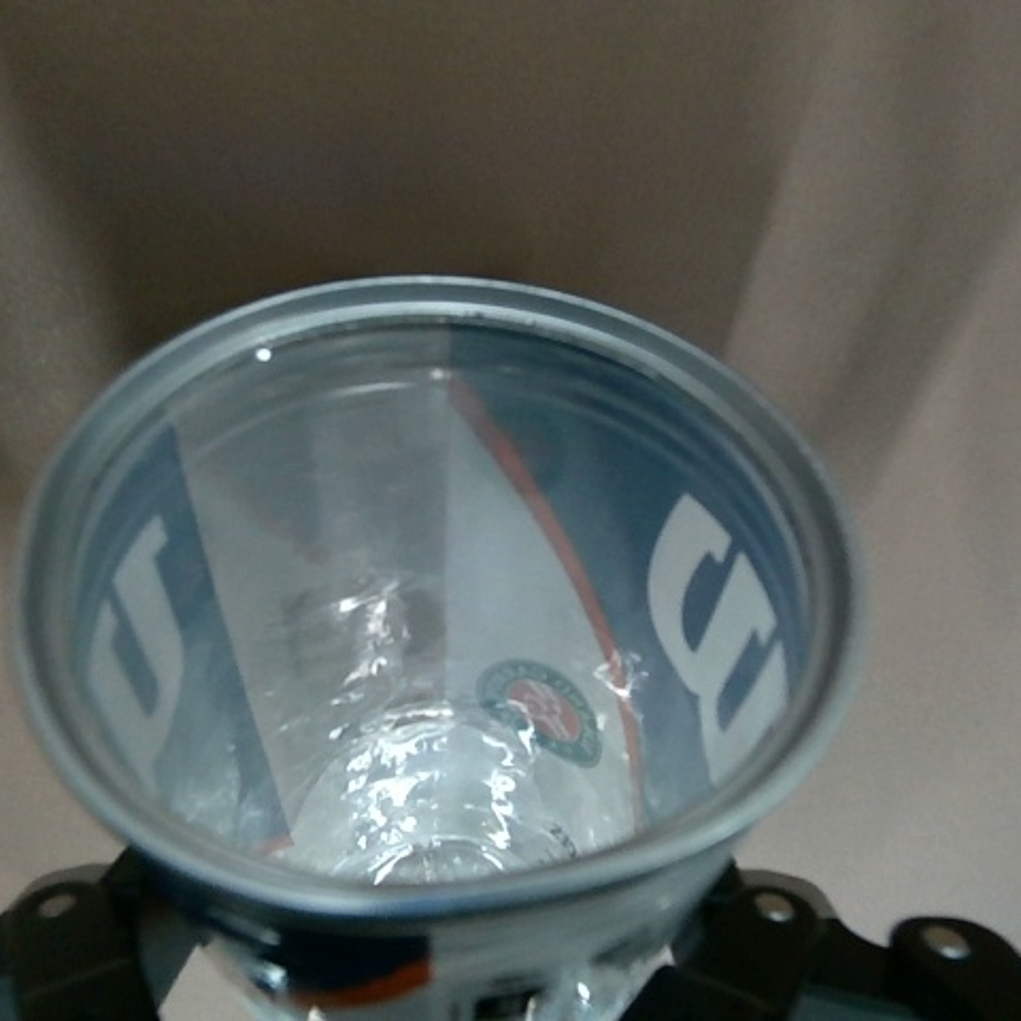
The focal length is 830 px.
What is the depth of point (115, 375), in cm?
10.5
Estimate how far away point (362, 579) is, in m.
0.13
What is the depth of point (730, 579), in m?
0.10
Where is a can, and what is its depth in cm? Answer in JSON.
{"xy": [492, 509], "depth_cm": 12.4}
